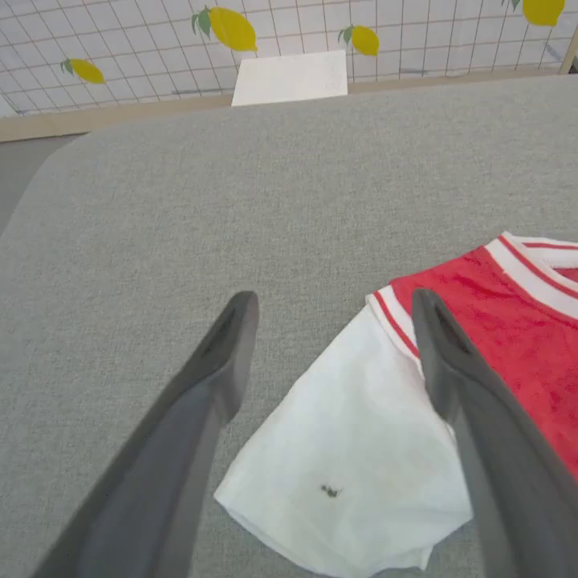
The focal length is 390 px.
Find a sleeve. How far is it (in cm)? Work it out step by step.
Pixel: (343, 490)
Endpoints: (285, 397), (442, 538)
Apparent size = sqrt((442 - 285)**2 + (538 - 397)**2) = 211 px
Physical size ~ 9.4 cm
Distance from the camera = focal length * physical size / apparent size = 390 * 9.4 / 211 = 17.4 cm
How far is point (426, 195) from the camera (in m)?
0.272
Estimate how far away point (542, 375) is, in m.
0.192
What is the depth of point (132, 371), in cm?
23.2
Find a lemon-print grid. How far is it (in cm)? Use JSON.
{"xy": [444, 37], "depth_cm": 77.2}
